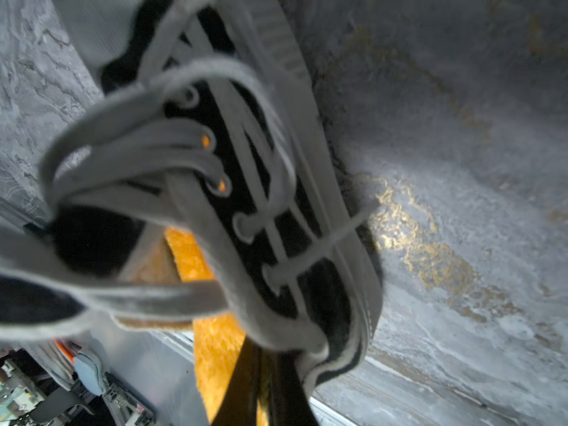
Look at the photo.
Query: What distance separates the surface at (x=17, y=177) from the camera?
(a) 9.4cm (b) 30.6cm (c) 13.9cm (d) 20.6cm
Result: b
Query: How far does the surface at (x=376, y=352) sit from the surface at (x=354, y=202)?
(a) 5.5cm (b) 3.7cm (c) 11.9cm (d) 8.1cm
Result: c
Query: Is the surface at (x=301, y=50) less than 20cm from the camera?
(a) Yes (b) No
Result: a
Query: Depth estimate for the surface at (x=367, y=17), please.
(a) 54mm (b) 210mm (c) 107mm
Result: c
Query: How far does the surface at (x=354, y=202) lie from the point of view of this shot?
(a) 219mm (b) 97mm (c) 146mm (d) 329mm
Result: c
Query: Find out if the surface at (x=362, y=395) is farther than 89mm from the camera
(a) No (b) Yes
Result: b
